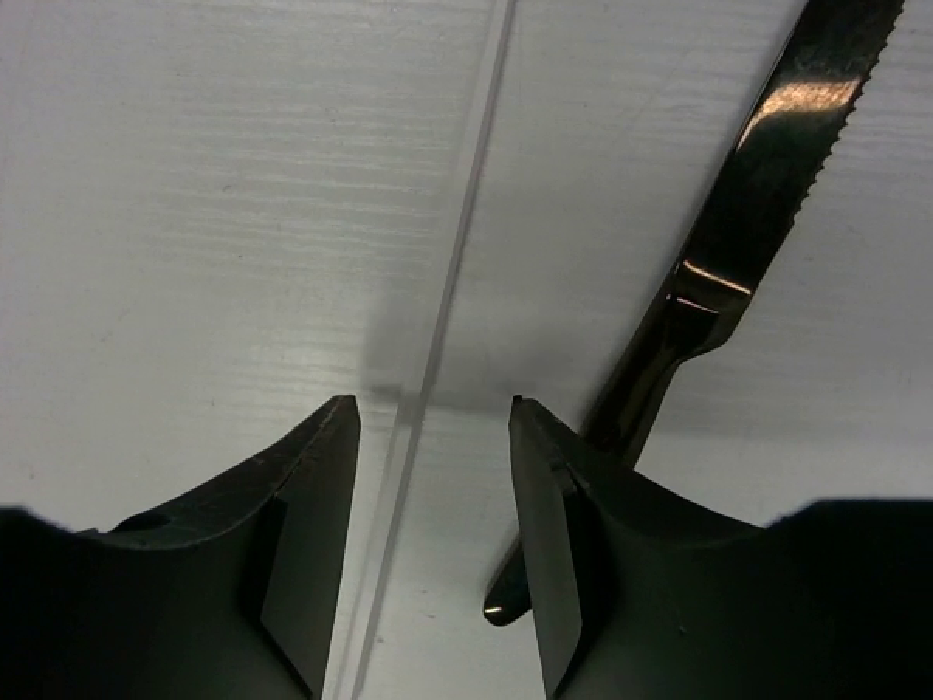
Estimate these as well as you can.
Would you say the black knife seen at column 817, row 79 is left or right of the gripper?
Right

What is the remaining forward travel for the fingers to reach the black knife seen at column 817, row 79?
About 3.4 cm

